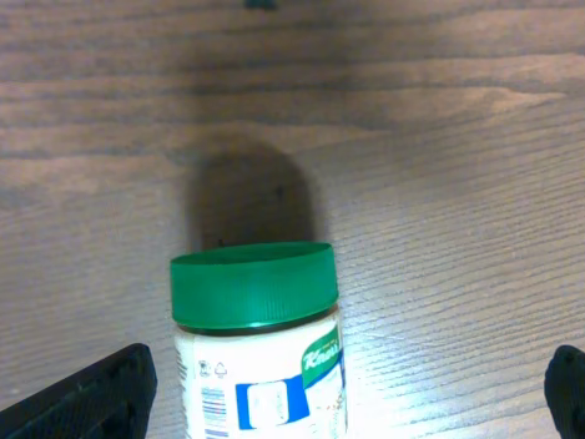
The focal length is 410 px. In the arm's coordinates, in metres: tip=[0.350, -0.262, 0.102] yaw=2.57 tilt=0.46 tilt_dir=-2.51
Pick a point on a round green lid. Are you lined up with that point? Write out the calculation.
Round green lid: pixel (251, 286)
Where the gripper would land: (320, 316)
Error right in the picture ≈ -0.024 m
Error up in the picture ≈ 0.012 m
Picture right, in the arm's axes = (cos(yaw), sin(yaw)) = (cos(2.57), sin(2.57)) = (-0.841, 0.541)
Picture up, in the arm's axes = (-sin(yaw), cos(yaw)) = (-0.541, -0.841)
Move = error right × picture right + error up × picture up = -0.024 × (-0.841, 0.541) + 0.012 × (-0.541, -0.841) = (0.014, -0.023) m
Goal = tip + move = (0.350, -0.262) + (0.014, -0.023) = (0.364, -0.285) m
Length of the move = √(0.014² + (-0.023)²) = 0.027 m
Lined up (within 0.02 m)? 0.027 ≥ 0.02, so no
